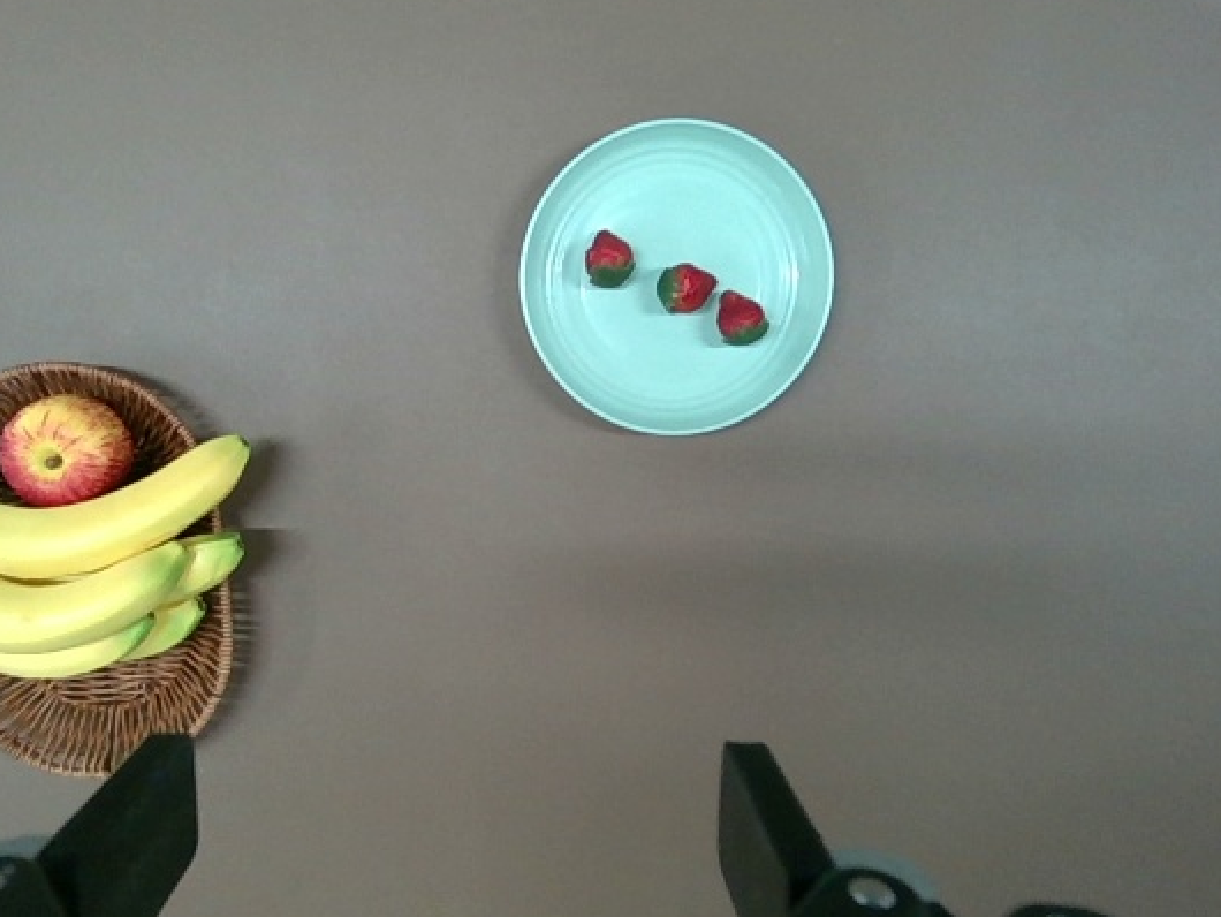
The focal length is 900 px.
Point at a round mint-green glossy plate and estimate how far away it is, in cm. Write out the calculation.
Location: (696, 192)
Opposite edges: (677, 118), (677, 434)
Size in pixels = 434 − 118 = 316 px
True size ≈ 19.8 cm
Depth = focal length × true size / size in pixels = 900 × 19.8 / 316 = 56.4 cm
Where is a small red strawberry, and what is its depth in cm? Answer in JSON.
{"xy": [742, 316], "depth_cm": 56.3}
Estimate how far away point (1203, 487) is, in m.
0.60
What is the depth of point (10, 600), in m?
0.52
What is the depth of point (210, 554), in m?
0.55
